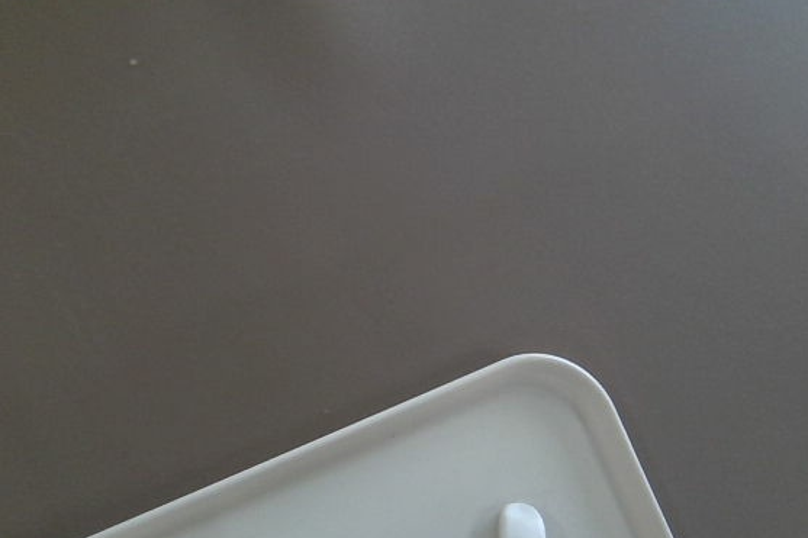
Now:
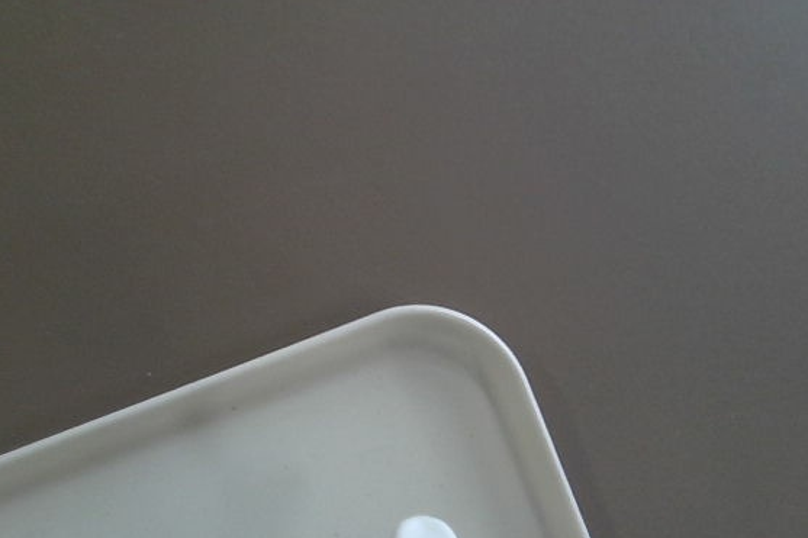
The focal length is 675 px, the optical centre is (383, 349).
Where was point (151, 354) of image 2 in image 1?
[328, 396]
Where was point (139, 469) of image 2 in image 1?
[326, 485]
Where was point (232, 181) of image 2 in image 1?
[381, 262]
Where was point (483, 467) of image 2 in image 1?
[581, 477]
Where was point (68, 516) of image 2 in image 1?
[275, 523]
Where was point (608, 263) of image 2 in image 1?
[662, 319]
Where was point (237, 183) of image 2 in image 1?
[385, 263]
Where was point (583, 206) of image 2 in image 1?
[641, 276]
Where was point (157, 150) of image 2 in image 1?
[324, 239]
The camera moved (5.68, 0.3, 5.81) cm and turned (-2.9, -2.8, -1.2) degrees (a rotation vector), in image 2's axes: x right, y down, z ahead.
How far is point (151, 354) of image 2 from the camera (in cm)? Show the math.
In image 1: (328, 396)
Lens distortion: small
Corrected for the turn = (328, 396) rotated by (2.9, 2.8, 1.2) degrees = (361, 361)
Disparity in x = 361 - 151 = 210 px
Pixels from centre = 361 - 383 = -22 px
Depth = (focal length × move right - pixels from centre × move ahead) / disparity = (675 × 5.68 - (-22) × 5.81) / 210 = (3834 - (-127.82)) / 210 = 3961.82 / 210 = 18.9 cm
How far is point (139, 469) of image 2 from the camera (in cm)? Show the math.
In image 1: (326, 485)
Lens distortion: small
Corrected for the turn = (326, 485) rotated by (2.9, 2.8, 1.2) degrees = (357, 449)
Disparity in x = 357 - 139 = 218 px
Pixels from centre = 357 - 383 = -26 px
Depth = (focal length × move right - pixels from centre × move ahead) / disparity = (675 × 5.68 - (-26) × 5.81) / 218 = (3834 - (-151.06)) / 218 = 3985.06 / 218 = 18.3 cm
